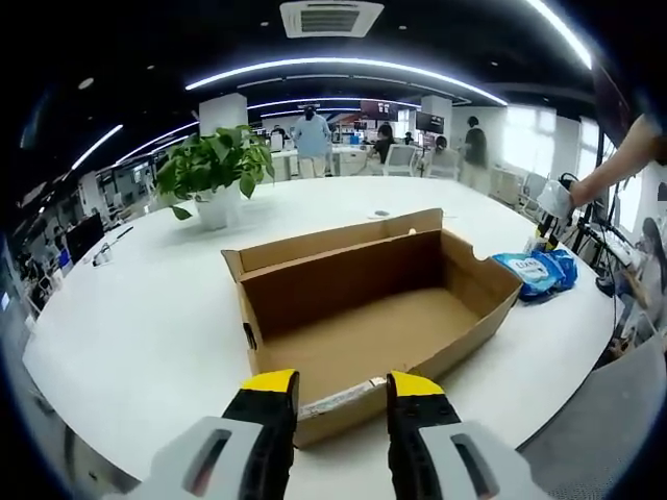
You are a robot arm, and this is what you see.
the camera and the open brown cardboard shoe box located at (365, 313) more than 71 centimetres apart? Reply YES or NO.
NO

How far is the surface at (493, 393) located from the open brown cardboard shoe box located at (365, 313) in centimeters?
20.0 centimetres

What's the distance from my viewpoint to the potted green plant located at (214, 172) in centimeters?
42.8 centimetres

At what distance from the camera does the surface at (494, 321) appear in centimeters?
19.6 centimetres

